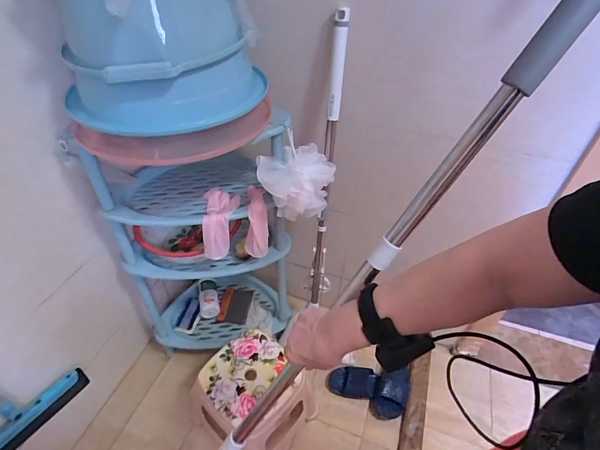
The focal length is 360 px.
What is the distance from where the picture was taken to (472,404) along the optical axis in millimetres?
1196

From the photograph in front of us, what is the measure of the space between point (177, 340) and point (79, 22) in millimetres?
967

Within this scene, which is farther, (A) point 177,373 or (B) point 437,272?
(A) point 177,373

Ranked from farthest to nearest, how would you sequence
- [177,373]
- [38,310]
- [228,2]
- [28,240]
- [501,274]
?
[177,373] > [38,310] > [28,240] > [228,2] > [501,274]

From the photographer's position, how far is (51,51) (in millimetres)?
664

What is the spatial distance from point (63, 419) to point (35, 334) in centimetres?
31.4

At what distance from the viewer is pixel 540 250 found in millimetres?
305

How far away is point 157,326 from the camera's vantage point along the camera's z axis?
1.162 meters

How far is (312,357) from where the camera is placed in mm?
468

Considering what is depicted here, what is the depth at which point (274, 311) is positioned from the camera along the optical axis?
1300 millimetres

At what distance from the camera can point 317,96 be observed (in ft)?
3.879

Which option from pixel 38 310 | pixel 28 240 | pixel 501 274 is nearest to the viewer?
pixel 501 274

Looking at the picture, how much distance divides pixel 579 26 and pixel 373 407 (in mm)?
1108

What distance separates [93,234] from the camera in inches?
35.89

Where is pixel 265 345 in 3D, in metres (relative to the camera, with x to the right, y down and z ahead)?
(-0.100, 0.345, 1.031)

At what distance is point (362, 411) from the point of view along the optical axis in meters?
1.142

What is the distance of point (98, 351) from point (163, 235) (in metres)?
0.385

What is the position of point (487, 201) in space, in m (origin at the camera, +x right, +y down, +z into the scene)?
(0.477, -0.060, 0.928)

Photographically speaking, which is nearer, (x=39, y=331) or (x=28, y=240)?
(x=28, y=240)

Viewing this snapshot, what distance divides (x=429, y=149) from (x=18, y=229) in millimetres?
935

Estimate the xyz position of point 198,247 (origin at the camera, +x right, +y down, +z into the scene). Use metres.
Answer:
(-0.296, 0.064, 1.043)

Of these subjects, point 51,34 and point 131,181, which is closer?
point 51,34

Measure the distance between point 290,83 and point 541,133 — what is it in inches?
27.32
